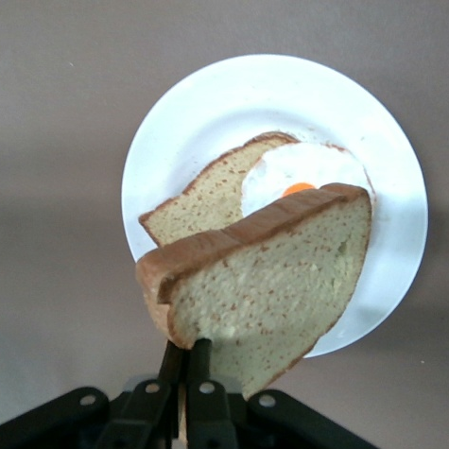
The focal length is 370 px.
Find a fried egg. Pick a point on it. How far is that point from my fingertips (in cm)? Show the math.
Where the fingertips would meet: at (190, 361), depth ≈ 16.4 cm
Fried egg: at (293, 167), depth ≈ 25.5 cm
Ahead = object depth − fingertip depth = 25.5 − 16.4 = 9.1 cm
Right of the fingertips ≈ 6.6 cm
Down from the fingertips ≈ -10.2 cm
Distance = √(ahead² + right² + down²) = √(9.1² + 6.6² + (-10.2)²) = 15.2 cm
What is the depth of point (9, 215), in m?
0.406
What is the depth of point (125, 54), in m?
0.303
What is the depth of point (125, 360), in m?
0.396
